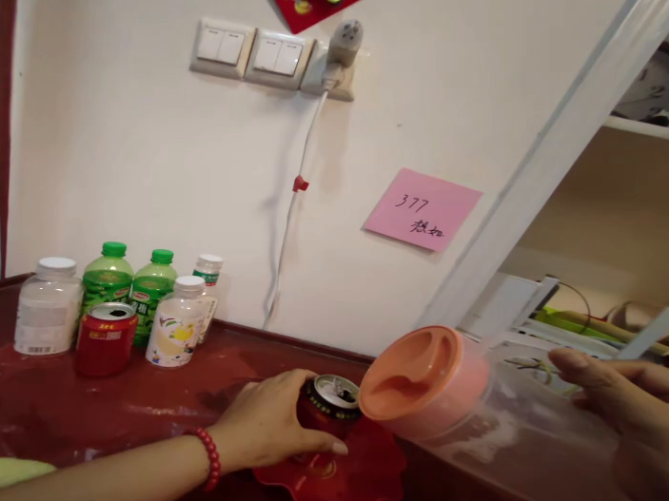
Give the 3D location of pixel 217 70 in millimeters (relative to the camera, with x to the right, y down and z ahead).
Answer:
(-178, -356, 440)

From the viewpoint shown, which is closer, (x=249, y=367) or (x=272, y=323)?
(x=249, y=367)

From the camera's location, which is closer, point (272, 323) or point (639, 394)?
point (639, 394)

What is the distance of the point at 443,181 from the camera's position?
54.0cm

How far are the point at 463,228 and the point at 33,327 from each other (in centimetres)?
66.6

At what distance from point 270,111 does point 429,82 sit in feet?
0.773

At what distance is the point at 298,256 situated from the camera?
0.541 meters

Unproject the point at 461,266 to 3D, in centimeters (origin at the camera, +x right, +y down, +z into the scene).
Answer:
(20.8, 3.9, 58.0)

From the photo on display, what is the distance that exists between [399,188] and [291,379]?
412 mm

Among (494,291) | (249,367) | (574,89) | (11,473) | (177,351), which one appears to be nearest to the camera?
(11,473)

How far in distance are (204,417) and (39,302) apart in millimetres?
278

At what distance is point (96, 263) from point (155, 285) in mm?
95

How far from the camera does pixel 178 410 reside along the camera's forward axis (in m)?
0.317

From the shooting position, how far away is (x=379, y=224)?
1.777 ft

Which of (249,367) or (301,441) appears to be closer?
(301,441)

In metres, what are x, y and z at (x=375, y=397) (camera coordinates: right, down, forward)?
(0.034, 0.176, 0.277)

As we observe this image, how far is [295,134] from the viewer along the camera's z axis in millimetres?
481

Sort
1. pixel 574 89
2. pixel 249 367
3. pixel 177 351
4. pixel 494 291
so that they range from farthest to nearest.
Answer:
pixel 494 291, pixel 574 89, pixel 249 367, pixel 177 351

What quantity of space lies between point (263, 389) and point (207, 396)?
132 millimetres

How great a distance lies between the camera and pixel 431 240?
1.836ft

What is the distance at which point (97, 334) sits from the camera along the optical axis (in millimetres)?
301

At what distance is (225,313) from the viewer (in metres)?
0.566

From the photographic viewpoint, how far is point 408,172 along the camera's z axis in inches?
20.78
